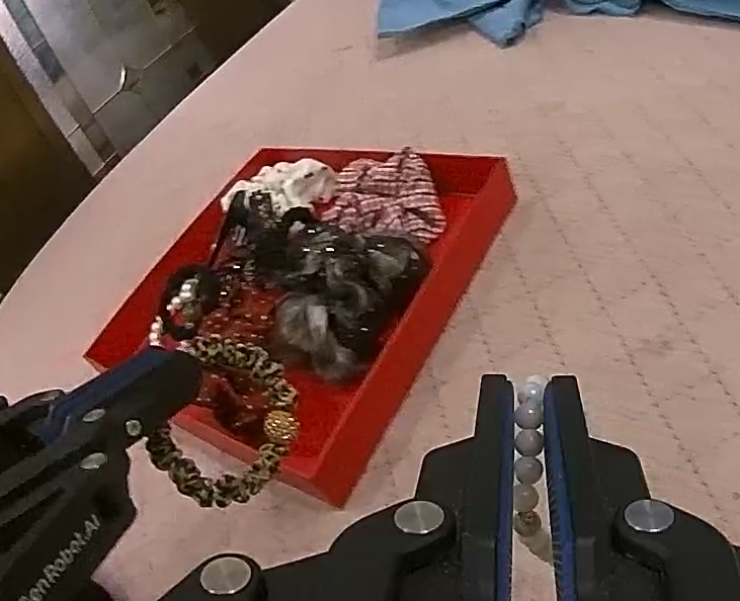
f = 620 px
[request] Do you think point [729, 298] or point [297, 231] is closer to the camera?
[reply] Point [729, 298].
[request] From the camera's point of view, how much farther is point [463, 294] than point [598, 387]? Give it in meters.
[reply] Roughly 0.074 metres.
[request] Does point [239, 166] fall at a range of less than 1.1 metres from the camera? Return a boolean.
[reply] True
[request] I'd like the distance from the camera to point [399, 546]. Give it in meters.
[reply] Roughly 0.074 metres.
[request] How far does point [109, 251] lie from the point of view of this shot? Give it in meters.
[reply] Roughly 0.601 metres.
